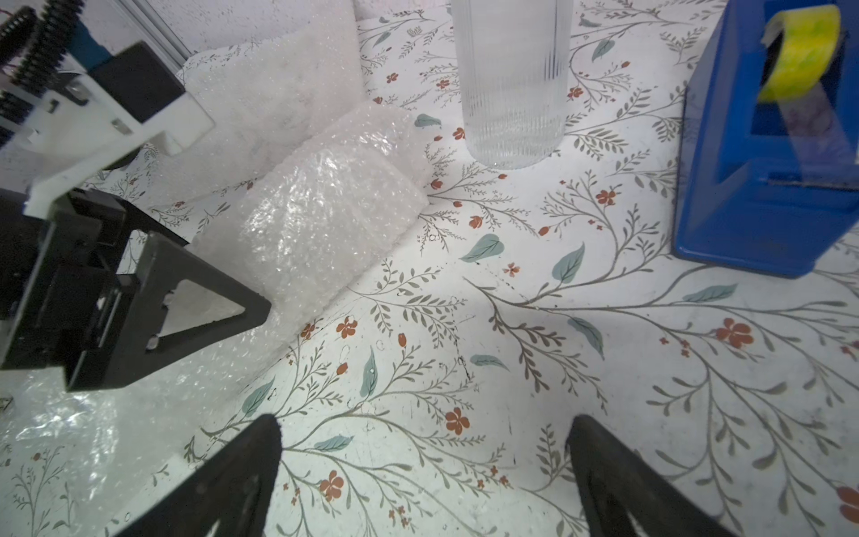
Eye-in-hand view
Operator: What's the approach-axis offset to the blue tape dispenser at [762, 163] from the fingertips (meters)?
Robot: 0.080 m.
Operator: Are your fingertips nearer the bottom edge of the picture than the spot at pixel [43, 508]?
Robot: No.
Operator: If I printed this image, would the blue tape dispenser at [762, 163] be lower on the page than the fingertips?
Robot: No.
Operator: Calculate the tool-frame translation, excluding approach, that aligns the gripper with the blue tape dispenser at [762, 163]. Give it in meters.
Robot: 0.153 m to the right, 0.065 m up.
